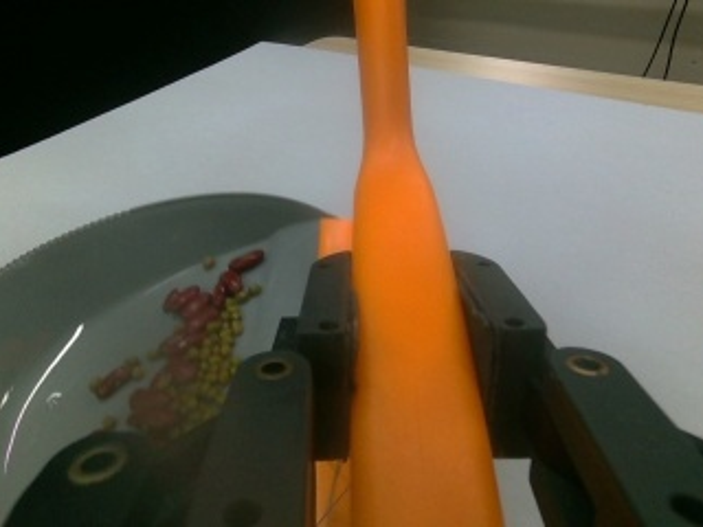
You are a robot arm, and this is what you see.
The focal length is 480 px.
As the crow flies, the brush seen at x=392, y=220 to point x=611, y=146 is 228 mm.
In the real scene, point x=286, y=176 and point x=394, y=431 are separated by 249 mm, point to point.
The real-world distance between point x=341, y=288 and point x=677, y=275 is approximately 178 mm.
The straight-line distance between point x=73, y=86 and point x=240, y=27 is 331 mm.
